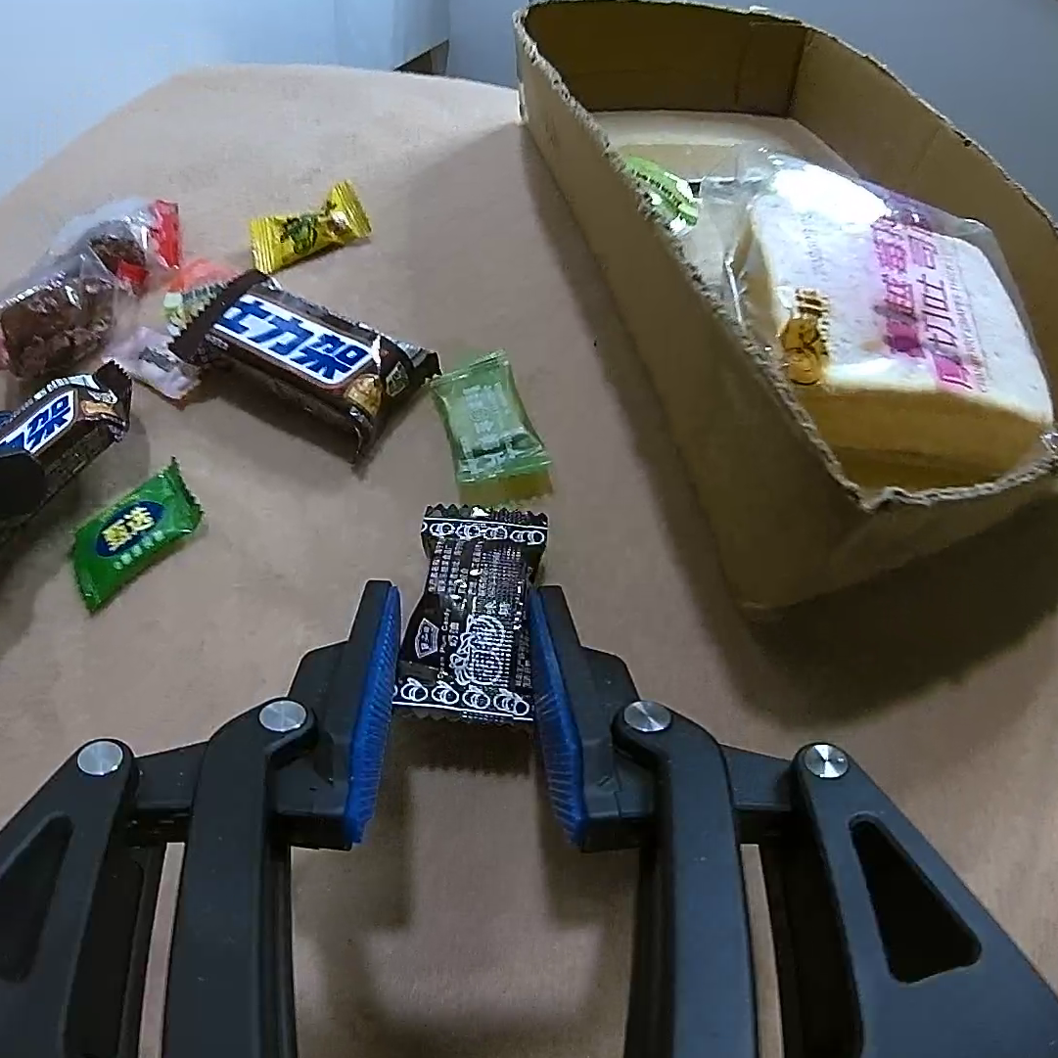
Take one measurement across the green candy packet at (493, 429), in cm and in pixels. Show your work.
Real span: about 2.2 cm
Edge pixels: (448, 443), (527, 420)
Span in pixels = sqrt((527 - 448)^2 + (443 - 420)^2) = 82 px
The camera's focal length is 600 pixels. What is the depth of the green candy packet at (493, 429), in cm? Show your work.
Distance from the camera = focal length * real span / span in pixels = 600 * 2.2 / 82 = 16.1 cm
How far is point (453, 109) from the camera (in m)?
0.277
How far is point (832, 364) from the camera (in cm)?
12.3
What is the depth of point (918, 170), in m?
0.184
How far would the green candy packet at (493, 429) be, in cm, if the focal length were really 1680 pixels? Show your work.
Distance from the camera = focal length * real span / span in pixels = 1680 * 2.2 / 82 = 45.1 cm
